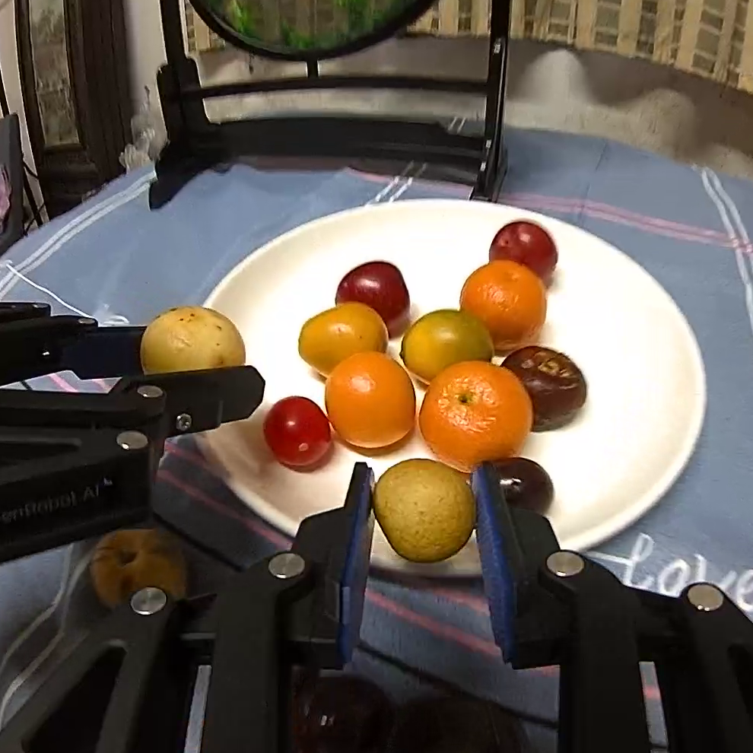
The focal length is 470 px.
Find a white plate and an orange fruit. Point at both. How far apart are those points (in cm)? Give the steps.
White plate: at (633, 436), depth ≈ 19.3 cm
Orange fruit: at (477, 412), depth ≈ 17.1 cm
Offset in the image plane ≈ 7.5 cm
Depth offset = 19.3 - 17.1 = 2.2 cm
Total distance = √(offset in the image plane² + depth offset²) = √(7.5² + 2.2²) = 7.8 cm
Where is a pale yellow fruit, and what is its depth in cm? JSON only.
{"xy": [189, 337], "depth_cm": 13.8}
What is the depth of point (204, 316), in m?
0.14
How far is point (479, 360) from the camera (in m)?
0.18
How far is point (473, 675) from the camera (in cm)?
13.3
